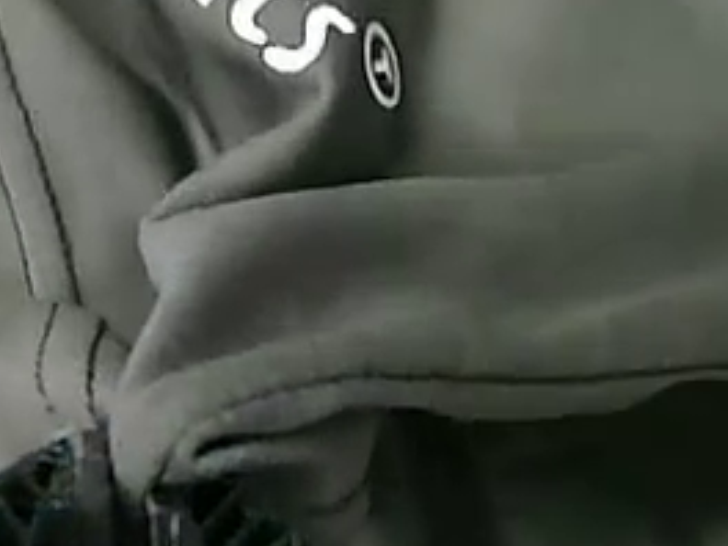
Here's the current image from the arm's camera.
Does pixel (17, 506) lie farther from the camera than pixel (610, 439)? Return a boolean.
false

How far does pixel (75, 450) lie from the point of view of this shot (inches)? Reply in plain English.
The estimated depth of pixel (75, 450) from the camera is 4.9 inches.

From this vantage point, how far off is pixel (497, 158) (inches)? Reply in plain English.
By my estimate, pixel (497, 158) is 6.5 inches from the camera.

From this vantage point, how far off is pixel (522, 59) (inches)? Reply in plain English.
The scene depth at pixel (522, 59) is 6.6 inches.

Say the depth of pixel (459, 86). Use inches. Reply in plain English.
In this image, the depth of pixel (459, 86) is roughly 6.6 inches.

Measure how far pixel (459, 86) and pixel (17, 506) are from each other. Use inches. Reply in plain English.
The 3D distance between pixel (459, 86) and pixel (17, 506) comes to 3.3 inches.

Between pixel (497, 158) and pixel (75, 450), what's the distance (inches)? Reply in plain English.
A string stretched from pixel (497, 158) to pixel (75, 450) would measure 2.7 inches.

